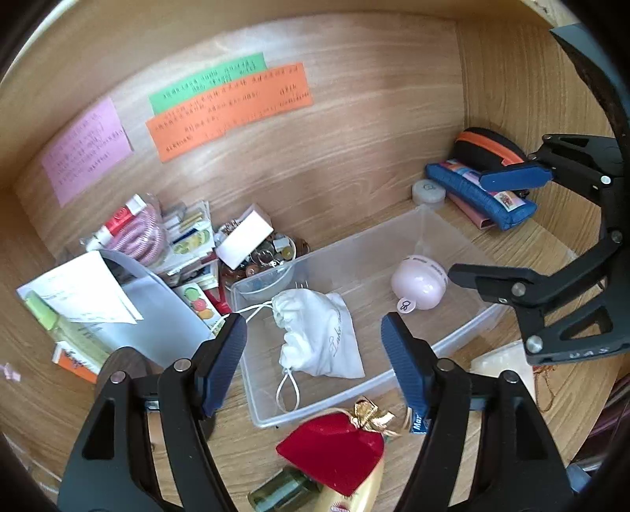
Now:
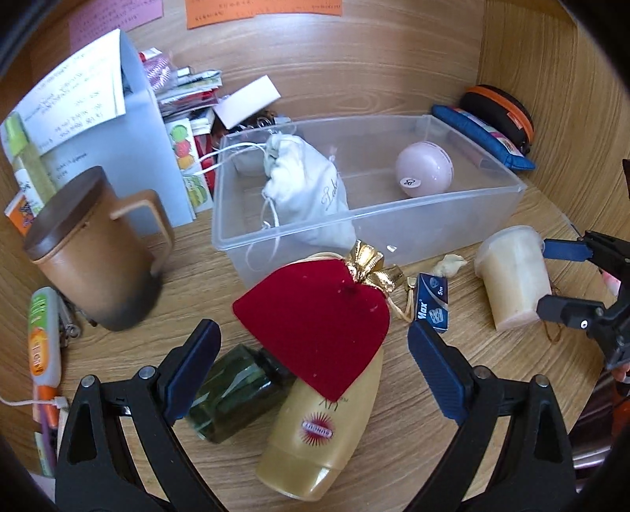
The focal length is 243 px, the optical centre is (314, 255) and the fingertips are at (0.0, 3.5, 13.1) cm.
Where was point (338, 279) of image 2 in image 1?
[344, 429]
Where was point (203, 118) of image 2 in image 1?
[208, 274]
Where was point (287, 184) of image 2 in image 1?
[298, 357]
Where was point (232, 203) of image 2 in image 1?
[257, 372]
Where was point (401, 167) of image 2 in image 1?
[396, 288]
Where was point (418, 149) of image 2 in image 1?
[410, 270]
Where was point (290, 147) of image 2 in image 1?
[293, 321]
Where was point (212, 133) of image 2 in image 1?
[221, 279]
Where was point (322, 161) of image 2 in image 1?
[324, 314]
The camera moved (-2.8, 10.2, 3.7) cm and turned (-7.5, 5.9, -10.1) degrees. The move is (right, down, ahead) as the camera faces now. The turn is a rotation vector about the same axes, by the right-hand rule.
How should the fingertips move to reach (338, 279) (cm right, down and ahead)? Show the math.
Same point in image 1: (344, 429)
Lens distortion: too large to triangulate
Estimated depth ≈ 13.2 cm
Right of the camera = (x - centre x) * depth / focal length = (338 - 314) * 13.2 / 243 = 1.3 cm
Down from the camera = (y - centre y) * depth / focal length = (279 - 255) * 13.2 / 243 = 1.3 cm
Offset = (right, down, depth) - fingertips = (1.3, 1.3, 13.2) - (0.0, 3.5, 13.1) = (1.3, -2.2, 0.1) cm
Between the fingers? no
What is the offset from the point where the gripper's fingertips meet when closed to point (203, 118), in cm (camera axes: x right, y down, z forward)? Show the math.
Same point in image 1: (208, 274)
Lens distortion: too large to triangulate
Estimated depth ≈ 19.2 cm
Right of the camera ≈ -10.9 cm
Down from the camera ≈ -13.4 cm
Offset = (right, down, depth) - fingertips = (-10.9, -13.4, 19.2) - (0.0, 3.5, 13.1) = (-10.9, -16.9, 6.1) cm
Between the fingers? no
